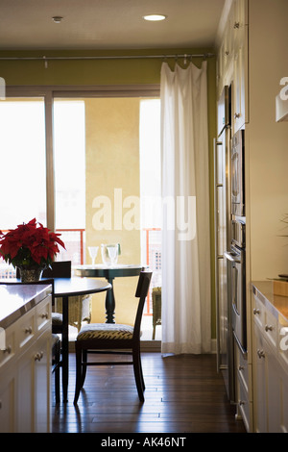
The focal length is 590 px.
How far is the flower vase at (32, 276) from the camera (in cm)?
342.6
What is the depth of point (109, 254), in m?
5.48
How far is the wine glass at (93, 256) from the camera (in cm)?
551.0
